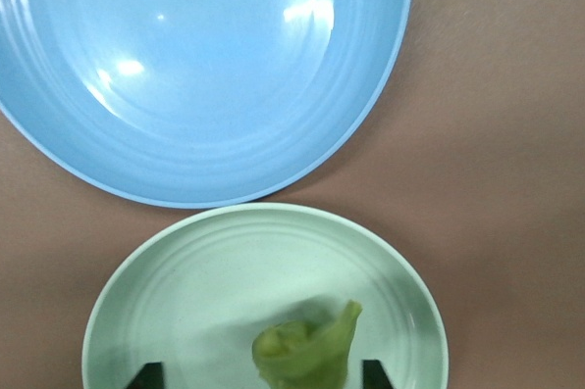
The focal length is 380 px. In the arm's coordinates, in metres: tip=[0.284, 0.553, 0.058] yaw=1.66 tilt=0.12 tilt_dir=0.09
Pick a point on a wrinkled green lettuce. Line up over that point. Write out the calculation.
Wrinkled green lettuce: at (299, 357)
Going straight down, the gripper lands at: (268, 330)
Error right in the image: about 0.016 m
Error up in the image: about -0.005 m
Image right, in the arm's axes = (cos(yaw), sin(yaw)) = (cos(1.66), sin(1.66)) = (-0.089, 0.996)
Image up, in the arm's axes = (-sin(yaw), cos(yaw)) = (-0.996, -0.089)
Move = error right * image right + error up * image up = 0.016 * (-0.089, 0.996) + (-0.005) * (-0.996, -0.089) = (0.004, 0.016) m
Target = tip + move = (0.284, 0.553) + (0.004, 0.016) = (0.288, 0.569) m
Length of the move = sqrt(0.004^2 + 0.016^2) = 0.016 m
Lined up before the move (within 0.02 m)? 0.016 < 0.02, so yes
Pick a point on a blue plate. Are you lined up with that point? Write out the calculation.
Blue plate: at (190, 100)
Going straight down, the gripper lands at: (268, 330)
Error right in the image: about -0.037 m
Error up in the image: about 0.117 m
Image right, in the arm's axes = (cos(yaw), sin(yaw)) = (cos(1.66), sin(1.66)) = (-0.089, 0.996)
Image up, in the arm's axes = (-sin(yaw), cos(yaw)) = (-0.996, -0.089)
Move = error right * image right + error up * image up = -0.037 * (-0.089, 0.996) + 0.117 * (-0.996, -0.089) = (-0.113, -0.047) m
Target = tip + move = (0.284, 0.553) + (-0.113, -0.047) = (0.171, 0.506) m
Length of the move = sqrt((-0.113)^2 + (-0.047)^2) = 0.122 m
Lined up (within 0.02 m)? 0.122 >= 0.02, so no
